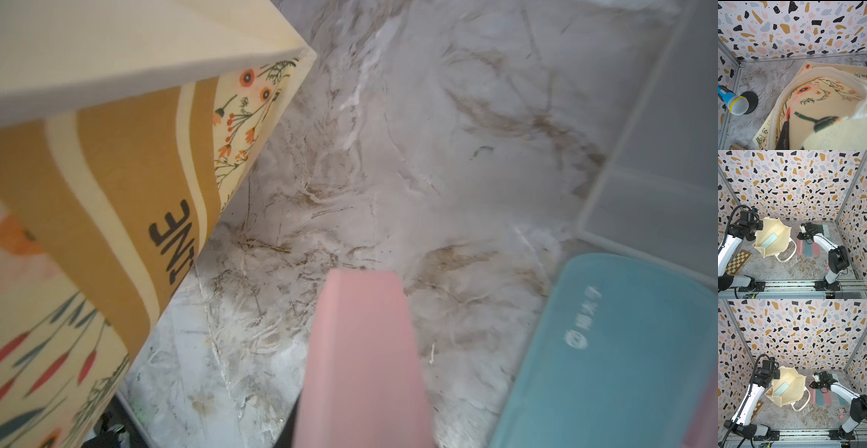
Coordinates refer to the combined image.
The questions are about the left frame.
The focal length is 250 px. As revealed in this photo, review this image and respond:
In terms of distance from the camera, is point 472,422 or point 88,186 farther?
point 472,422

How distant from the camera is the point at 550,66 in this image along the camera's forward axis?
7.99 inches

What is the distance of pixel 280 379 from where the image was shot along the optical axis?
0.933ft

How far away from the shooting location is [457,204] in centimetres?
22.3

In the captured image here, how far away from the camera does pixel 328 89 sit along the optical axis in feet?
0.992

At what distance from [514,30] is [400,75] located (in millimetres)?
101

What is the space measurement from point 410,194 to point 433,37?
0.147 metres

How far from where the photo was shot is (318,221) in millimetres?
287

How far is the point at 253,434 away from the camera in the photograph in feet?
0.960

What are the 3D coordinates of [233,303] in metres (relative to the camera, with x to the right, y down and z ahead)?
(-0.165, 0.097, 0.332)

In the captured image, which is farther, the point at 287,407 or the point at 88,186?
the point at 287,407

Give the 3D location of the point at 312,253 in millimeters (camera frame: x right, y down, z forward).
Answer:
(-52, 30, 285)

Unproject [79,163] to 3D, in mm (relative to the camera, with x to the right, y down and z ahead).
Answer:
(-92, -19, 82)

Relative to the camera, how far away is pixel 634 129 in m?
0.160

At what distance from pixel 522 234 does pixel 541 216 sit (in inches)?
0.69

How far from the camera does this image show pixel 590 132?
7.37 inches

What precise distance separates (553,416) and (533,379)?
22mm

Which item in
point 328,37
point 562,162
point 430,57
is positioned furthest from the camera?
point 328,37

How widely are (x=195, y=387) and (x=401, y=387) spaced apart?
0.396 metres

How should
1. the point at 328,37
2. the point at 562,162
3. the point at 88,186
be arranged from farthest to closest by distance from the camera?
the point at 328,37 → the point at 562,162 → the point at 88,186

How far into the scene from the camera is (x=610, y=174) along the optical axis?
0.534ft

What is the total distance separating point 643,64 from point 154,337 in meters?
0.634

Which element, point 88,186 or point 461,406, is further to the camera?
point 461,406
